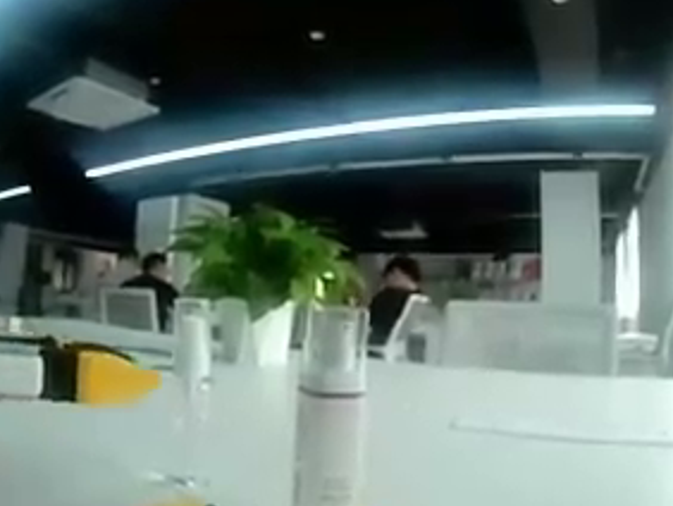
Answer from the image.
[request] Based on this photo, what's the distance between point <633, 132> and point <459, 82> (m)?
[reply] Best guess: 1.97 meters.
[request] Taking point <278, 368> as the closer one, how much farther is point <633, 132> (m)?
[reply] Around 3.21 meters, I think.
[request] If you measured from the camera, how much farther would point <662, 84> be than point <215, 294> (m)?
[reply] Depth difference is 2.45 meters.
